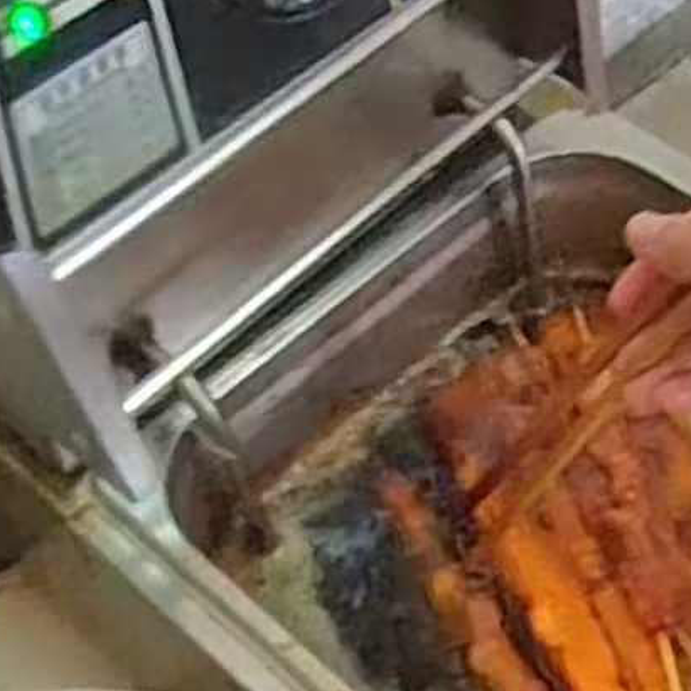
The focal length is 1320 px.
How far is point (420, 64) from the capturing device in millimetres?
557

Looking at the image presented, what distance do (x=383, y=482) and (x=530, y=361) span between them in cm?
8.5

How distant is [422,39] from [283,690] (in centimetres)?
27.7

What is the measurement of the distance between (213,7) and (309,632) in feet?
0.734

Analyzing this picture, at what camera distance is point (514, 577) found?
1.615 ft

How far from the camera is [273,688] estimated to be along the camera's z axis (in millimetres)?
414

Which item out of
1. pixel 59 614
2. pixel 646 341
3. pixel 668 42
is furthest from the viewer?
pixel 668 42

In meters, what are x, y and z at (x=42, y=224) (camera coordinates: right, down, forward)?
(-0.091, -0.036, 0.423)

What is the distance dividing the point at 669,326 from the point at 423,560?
0.142 m

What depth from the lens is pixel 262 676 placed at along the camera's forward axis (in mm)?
416

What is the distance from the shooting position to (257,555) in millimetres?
509

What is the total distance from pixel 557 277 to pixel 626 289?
14.3 cm

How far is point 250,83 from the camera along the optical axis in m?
0.462

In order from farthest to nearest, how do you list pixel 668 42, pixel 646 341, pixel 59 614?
pixel 668 42, pixel 59 614, pixel 646 341

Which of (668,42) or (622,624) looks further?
(668,42)

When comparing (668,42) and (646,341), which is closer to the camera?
(646,341)

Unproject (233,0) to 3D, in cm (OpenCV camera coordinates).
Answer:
(-3.6, -11.5, 46.5)

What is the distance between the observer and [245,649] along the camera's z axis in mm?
422

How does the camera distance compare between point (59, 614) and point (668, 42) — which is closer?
point (59, 614)

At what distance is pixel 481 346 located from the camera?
57.1cm

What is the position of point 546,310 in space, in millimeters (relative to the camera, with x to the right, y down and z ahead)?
(90, -15, 586)

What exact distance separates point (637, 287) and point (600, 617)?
0.417 feet

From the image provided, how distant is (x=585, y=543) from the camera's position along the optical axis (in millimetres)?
505
